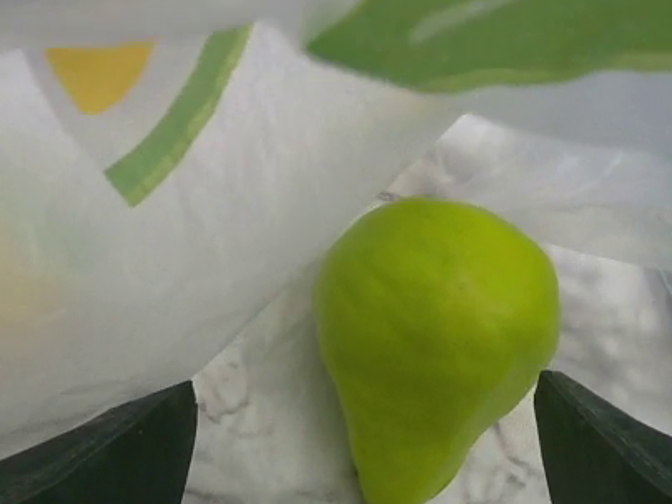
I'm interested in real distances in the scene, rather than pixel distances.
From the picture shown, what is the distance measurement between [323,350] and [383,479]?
1.63 inches

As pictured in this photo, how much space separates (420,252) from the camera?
0.569ft

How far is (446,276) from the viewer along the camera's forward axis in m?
0.169

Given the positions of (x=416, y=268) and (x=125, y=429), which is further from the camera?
(x=416, y=268)

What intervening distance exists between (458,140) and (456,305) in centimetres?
12.9

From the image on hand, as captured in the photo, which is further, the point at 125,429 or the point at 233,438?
the point at 233,438

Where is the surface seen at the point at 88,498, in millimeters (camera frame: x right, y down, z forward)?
(-37, 37, 98)

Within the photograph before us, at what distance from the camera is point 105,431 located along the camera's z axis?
0.110 meters

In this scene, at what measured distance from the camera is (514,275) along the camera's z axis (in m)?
0.171

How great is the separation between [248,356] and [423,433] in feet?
0.201

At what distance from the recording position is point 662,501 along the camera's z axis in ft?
0.248

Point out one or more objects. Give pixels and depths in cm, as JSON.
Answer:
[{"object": "green pear", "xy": [436, 343], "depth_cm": 16.8}]

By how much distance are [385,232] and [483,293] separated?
0.032m

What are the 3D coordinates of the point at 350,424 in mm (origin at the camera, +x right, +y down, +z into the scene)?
(4, 51, 189)

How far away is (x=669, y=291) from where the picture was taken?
28.8 centimetres

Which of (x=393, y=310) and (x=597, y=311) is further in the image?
(x=597, y=311)

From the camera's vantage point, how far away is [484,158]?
280 millimetres

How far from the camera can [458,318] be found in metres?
0.166
